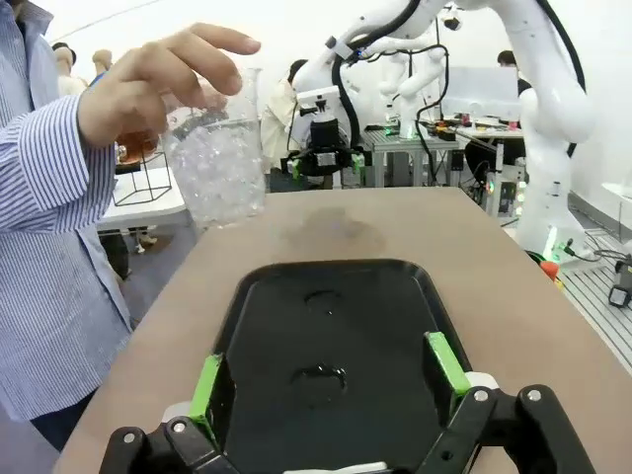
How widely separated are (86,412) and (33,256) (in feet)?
0.687

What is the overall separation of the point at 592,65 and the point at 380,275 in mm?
3235

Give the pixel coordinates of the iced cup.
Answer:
(217, 167)

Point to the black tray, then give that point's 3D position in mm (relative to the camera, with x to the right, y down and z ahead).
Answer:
(390,325), at (80, 83, 418)

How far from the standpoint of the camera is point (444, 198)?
2.668 feet

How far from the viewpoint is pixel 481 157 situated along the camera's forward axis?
8.474 feet

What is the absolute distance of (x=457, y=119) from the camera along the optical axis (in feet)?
7.987

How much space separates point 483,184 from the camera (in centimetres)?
263.1

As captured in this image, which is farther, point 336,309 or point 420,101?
point 420,101

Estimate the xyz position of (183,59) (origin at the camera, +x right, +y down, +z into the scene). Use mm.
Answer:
(-95, -133, 202)

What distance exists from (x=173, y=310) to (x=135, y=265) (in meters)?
2.474

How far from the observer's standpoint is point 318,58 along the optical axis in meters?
0.662

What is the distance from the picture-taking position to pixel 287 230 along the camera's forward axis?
690 mm

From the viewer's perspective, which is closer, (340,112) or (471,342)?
(471,342)

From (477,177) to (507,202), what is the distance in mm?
319

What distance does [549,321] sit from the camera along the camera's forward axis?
1.290ft

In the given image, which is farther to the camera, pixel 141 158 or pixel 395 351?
pixel 141 158

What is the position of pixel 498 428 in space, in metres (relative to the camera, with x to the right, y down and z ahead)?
(0.056, 0.055, 0.095)

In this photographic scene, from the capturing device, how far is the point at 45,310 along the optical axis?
0.369m
